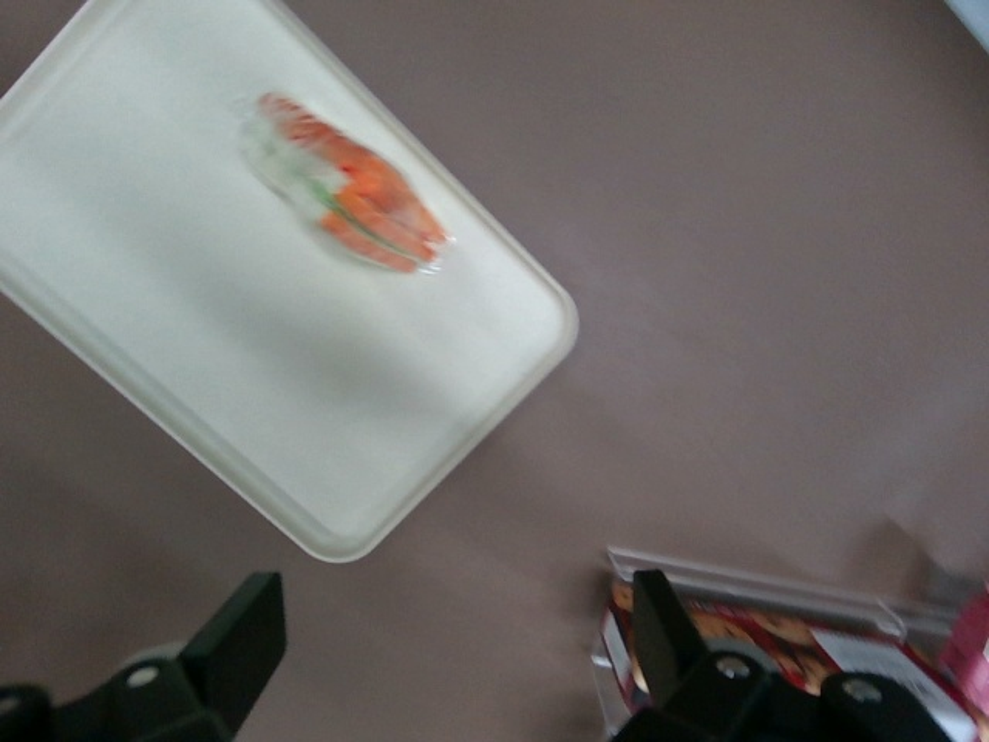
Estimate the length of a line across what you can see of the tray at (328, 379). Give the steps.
Physical span ≈ 39.1 cm
Edge pixels: (46, 51), (457, 462)
Apparent span = √((457 − 46)² + (462 − 51)²) = 581 px
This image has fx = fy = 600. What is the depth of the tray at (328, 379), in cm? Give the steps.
Depth = focal length × physical span / apparent span = 600 × 39.1 / 581 = 40.4 cm
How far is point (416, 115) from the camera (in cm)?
40.8
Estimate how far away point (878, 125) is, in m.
0.425
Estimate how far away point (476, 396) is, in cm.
43.6
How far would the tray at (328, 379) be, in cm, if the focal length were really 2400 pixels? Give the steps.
Depth = focal length × physical span / apparent span = 2400 × 39.1 / 581 = 161.5 cm
